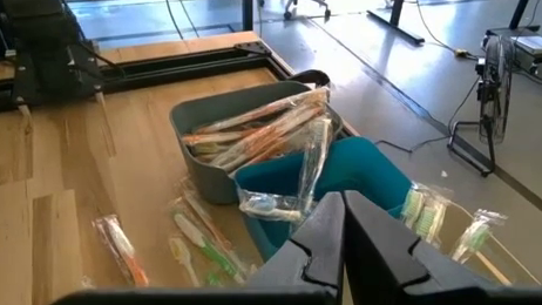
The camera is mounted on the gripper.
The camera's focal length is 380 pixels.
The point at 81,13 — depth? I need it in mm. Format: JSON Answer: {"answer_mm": 3137}
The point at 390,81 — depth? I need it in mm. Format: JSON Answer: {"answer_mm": 2459}
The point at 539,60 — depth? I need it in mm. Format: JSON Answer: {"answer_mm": 2597}
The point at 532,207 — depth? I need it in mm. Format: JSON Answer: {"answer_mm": 1624}
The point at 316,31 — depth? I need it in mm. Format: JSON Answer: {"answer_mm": 3060}
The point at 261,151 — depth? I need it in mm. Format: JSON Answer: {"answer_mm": 499}
